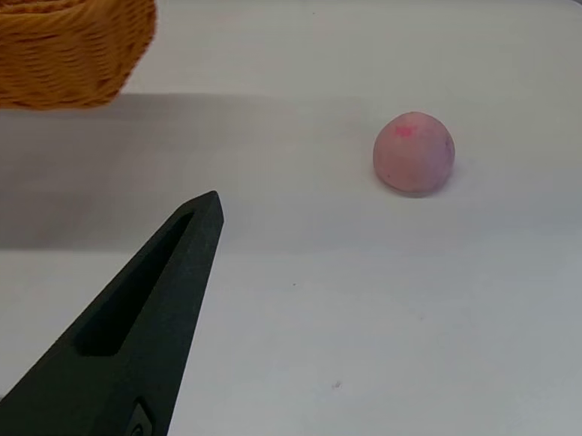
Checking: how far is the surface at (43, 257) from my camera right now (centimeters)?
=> 36.2 cm.
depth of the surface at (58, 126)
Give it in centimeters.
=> 48.4 cm.
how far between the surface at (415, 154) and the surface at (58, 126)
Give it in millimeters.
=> 334 mm.
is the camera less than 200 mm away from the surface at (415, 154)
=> Nope.
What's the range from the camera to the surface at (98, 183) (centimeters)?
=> 41.6 cm.
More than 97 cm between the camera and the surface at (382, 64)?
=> Nope.
